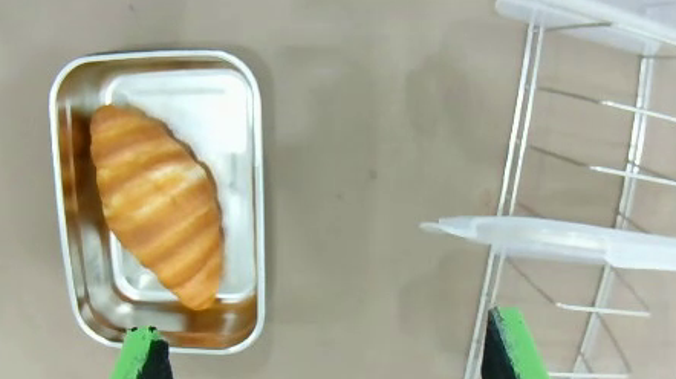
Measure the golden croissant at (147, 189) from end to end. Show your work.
Real size ~ 12.4 cm
Opposite edges: (91, 128), (220, 267)
Size in the image = sqrt((220 - 91)**2 + (267 - 128)**2) = 190 px
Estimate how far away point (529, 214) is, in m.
0.365
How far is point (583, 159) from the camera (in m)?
0.354
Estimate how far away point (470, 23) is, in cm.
33.5
